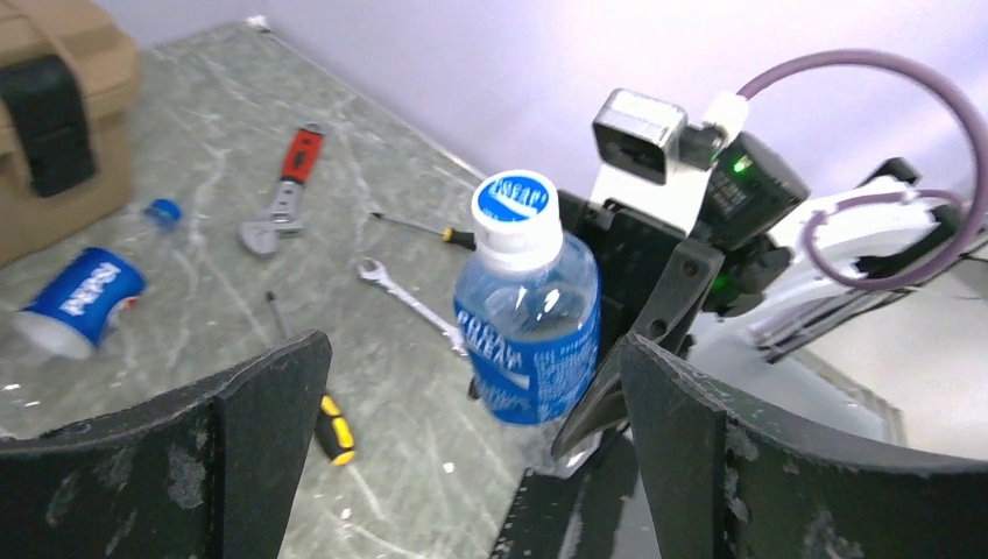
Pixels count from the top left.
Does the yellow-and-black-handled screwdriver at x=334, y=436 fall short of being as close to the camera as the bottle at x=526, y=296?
yes
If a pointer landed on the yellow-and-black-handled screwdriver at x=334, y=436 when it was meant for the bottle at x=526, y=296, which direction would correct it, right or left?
right
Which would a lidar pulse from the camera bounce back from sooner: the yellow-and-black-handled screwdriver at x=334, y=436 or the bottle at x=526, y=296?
the bottle
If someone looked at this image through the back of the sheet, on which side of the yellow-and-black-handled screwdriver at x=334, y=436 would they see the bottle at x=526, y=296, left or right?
left
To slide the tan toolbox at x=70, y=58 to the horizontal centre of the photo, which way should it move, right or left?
right
